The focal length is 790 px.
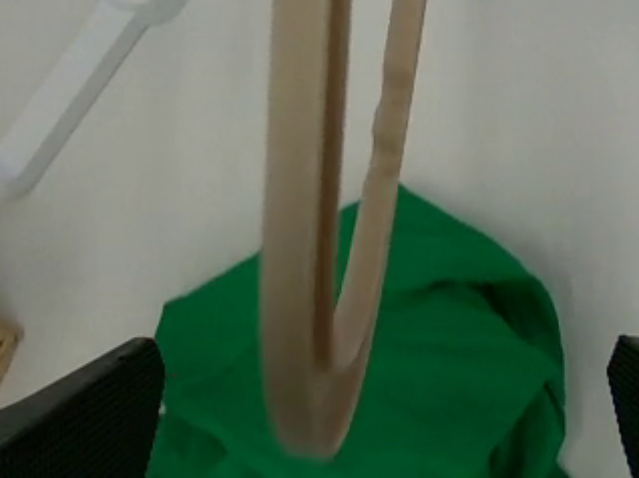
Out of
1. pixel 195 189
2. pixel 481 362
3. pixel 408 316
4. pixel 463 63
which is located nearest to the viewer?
pixel 481 362

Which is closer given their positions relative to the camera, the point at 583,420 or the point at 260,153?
the point at 583,420

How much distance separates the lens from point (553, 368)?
1.221ft

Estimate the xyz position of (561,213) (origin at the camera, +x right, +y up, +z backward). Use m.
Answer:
(0.144, 0.015, -0.458)

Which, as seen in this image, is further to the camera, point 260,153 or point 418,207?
point 260,153

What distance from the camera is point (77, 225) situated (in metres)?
0.554

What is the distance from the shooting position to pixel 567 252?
451 mm

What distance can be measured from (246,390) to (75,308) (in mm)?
170

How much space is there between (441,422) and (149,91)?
32.4 centimetres

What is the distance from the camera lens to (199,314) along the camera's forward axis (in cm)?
46.9

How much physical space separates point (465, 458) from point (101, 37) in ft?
1.261

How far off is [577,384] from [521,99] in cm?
17.8

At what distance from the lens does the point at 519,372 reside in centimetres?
37.2

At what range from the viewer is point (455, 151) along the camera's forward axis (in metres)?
0.487

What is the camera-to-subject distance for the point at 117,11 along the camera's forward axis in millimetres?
565

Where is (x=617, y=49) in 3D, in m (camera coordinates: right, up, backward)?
(0.185, 0.118, -0.473)

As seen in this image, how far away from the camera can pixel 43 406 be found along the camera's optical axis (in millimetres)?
111

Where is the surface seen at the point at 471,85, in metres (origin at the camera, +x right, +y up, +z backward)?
(0.097, 0.098, -0.496)

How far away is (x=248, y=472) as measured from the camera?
40.4 centimetres

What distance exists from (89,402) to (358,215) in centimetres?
35.3

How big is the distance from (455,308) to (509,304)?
41 mm

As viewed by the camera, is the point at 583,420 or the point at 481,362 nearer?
the point at 481,362

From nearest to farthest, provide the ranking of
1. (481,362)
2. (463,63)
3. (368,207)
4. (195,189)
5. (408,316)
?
(481,362), (408,316), (368,207), (463,63), (195,189)
